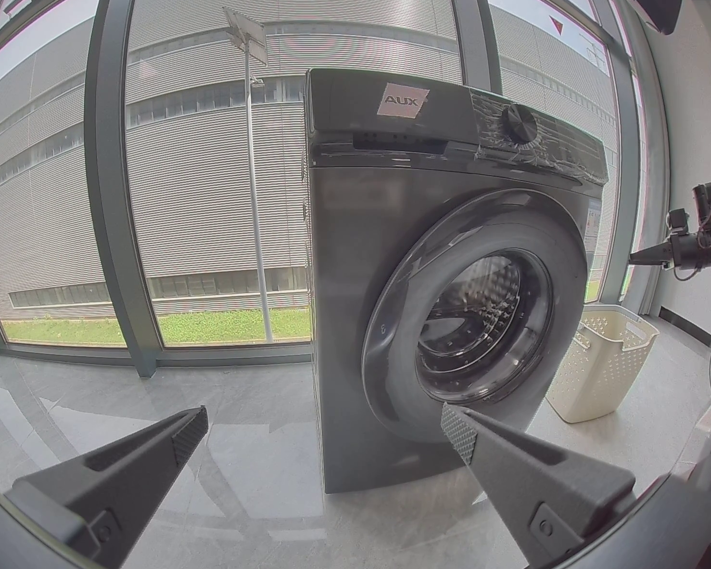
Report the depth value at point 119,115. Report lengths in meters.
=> 0.565 m
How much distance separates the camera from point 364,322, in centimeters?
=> 34.6 cm
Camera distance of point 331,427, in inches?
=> 16.1 in
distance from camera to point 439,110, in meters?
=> 0.266 m
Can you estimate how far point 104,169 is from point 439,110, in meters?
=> 1.025 m
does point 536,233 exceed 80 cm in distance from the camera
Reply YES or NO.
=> NO
